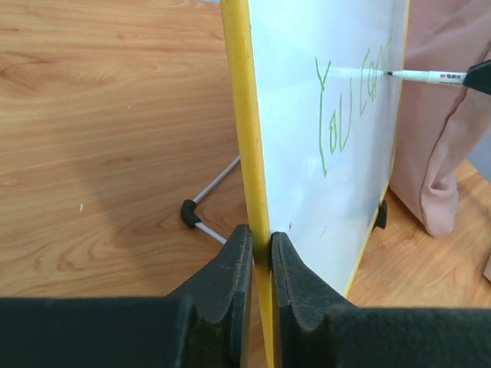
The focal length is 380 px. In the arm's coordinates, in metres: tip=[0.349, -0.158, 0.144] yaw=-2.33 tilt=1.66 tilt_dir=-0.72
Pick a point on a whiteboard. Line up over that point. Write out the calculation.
Whiteboard: pixel (326, 19)
Where the gripper would land: (262, 238)
Offset right in the image ≈ -0.002 m
Offset up in the image ≈ 0.071 m
Image right, in the arm's axes = (cos(yaw), sin(yaw)) = (cos(-2.33), sin(-2.33)) = (-0.688, -0.725)
Image up, in the arm's axes = (-sin(yaw), cos(yaw)) = (0.725, -0.688)
Move = offset right · image right + offset up · image up = -0.002 · (-0.688, -0.725) + 0.071 · (0.725, -0.688) = (0.053, -0.047) m
Goal = tip + move = (0.349, -0.158) + (0.053, -0.047) = (0.402, -0.205) m
Distance to move = √(0.053² + (-0.047)²) = 0.071 m
Lined up before the move (within 0.02 m)? 0.071 ≥ 0.02, so no
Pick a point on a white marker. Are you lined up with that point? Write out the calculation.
White marker: pixel (451, 78)
Where the gripper would land: (262, 238)
Offset right in the image ≈ 0.147 m
Offset up in the image ≈ 0.191 m
Image right, in the arm's axes = (cos(yaw), sin(yaw)) = (cos(-2.33), sin(-2.33)) = (-0.688, -0.725)
Image up, in the arm's axes = (-sin(yaw), cos(yaw)) = (0.725, -0.688)
Move = offset right · image right + offset up · image up = 0.147 · (-0.688, -0.725) + 0.191 · (0.725, -0.688) = (0.037, -0.238) m
Goal = tip + move = (0.349, -0.158) + (0.037, -0.238) = (0.386, -0.396) m
Distance to move = √(0.037² + (-0.238)²) = 0.241 m
Lined up (within 0.02 m)? 0.241 ≥ 0.02, so no
